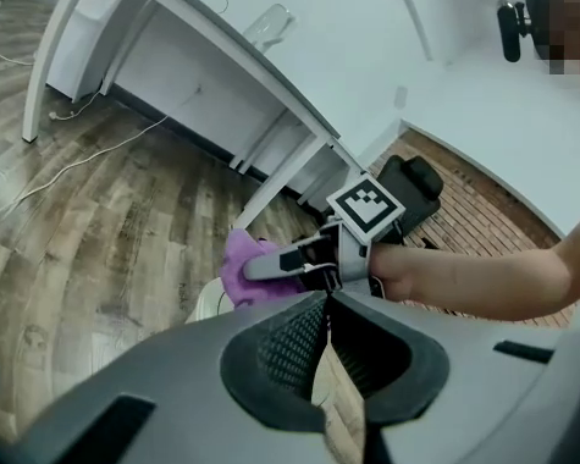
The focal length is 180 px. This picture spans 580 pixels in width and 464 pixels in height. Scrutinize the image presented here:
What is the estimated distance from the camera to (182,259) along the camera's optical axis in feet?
2.335

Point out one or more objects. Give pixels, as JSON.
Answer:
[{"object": "white table", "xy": [186, 14]}]

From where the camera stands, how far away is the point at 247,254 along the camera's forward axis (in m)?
0.238

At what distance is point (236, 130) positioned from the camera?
50.12 inches

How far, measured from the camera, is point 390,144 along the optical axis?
1559 millimetres

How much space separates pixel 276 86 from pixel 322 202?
1.494m

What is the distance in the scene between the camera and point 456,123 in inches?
38.69

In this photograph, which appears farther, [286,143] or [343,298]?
[286,143]

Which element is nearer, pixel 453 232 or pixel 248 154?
pixel 453 232

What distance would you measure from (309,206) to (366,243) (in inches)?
71.37

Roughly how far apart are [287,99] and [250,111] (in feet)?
2.561

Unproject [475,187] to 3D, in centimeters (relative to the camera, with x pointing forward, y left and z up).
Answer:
(93.6, -136.5, 28.5)

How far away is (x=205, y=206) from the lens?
99.1 centimetres

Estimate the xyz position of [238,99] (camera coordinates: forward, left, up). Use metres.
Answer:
(1.099, 0.393, 0.898)

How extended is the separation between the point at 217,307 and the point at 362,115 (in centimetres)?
172.1

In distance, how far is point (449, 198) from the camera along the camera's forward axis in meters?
1.081

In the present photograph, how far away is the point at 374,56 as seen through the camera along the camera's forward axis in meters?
0.974

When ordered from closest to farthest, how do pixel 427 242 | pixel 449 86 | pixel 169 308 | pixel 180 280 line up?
pixel 169 308 → pixel 180 280 → pixel 427 242 → pixel 449 86
